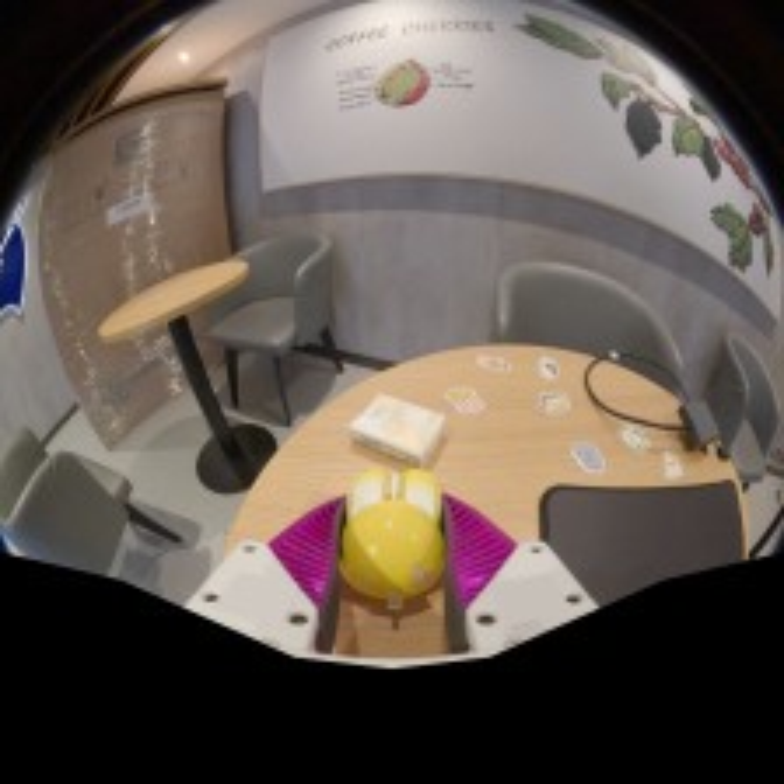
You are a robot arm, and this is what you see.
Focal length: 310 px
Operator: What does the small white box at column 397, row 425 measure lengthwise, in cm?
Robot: 7.1 cm or so.
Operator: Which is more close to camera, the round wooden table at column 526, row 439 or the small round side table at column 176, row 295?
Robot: The round wooden table is in front.
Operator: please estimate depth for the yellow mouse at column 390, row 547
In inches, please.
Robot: Its depth is about 4.6 in.
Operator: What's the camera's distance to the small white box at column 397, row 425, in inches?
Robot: Looks like 9.5 in.
